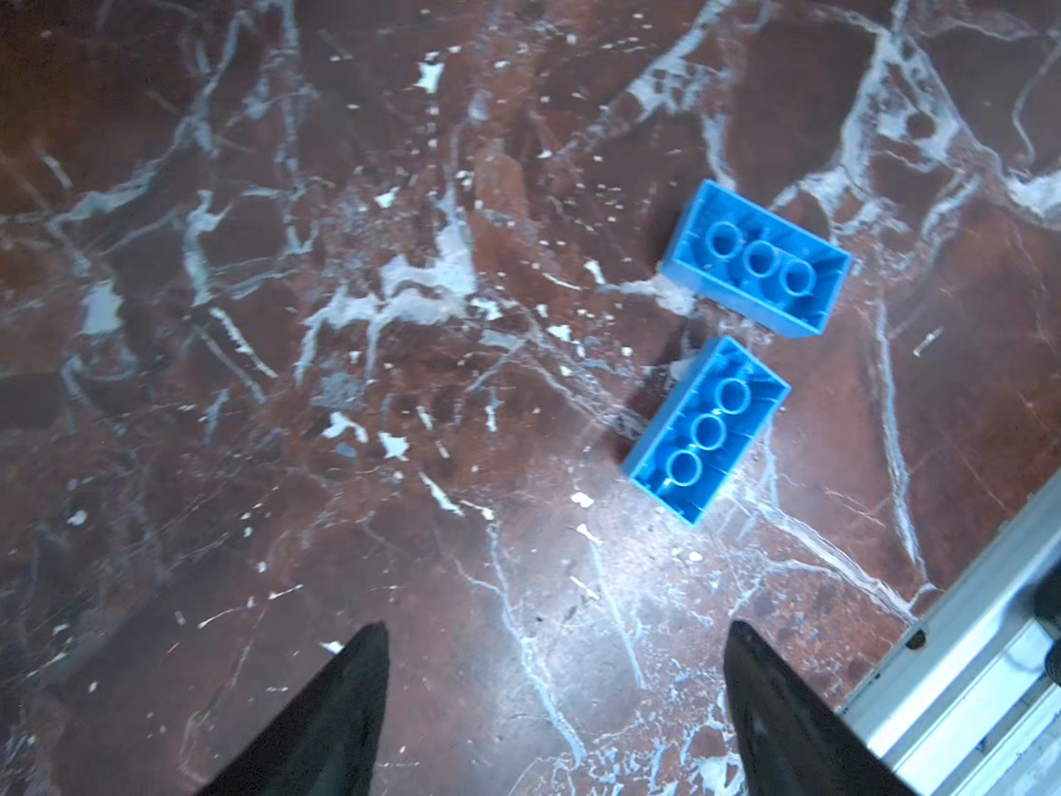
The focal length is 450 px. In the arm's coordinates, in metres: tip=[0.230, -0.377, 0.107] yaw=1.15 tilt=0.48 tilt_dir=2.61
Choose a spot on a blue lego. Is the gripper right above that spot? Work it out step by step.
Blue lego: at (714, 412)
Going straight down, the gripper lands at: (537, 526)
Offset right in the image ≈ 0.069 m
Offset up in the image ≈ 0.045 m
Image right, in the arm's axes = (cos(yaw), sin(yaw)) = (cos(1.15), sin(1.15)) = (0.408, 0.913)
Image up, in the arm's axes = (-sin(yaw), cos(yaw)) = (-0.913, 0.408)
Move = offset right · image right + offset up · image up = 0.069 · (0.408, 0.913) + 0.045 · (-0.913, 0.408) = (-0.013, 0.081) m
New position = tip + move = (0.230, -0.377) + (-0.013, 0.081) = (0.217, -0.296) m
Length of the move = √((-0.013)² + 0.081²) = 0.082 m
Lined up (within 0.02 m)? 0.082 ≥ 0.02, so no
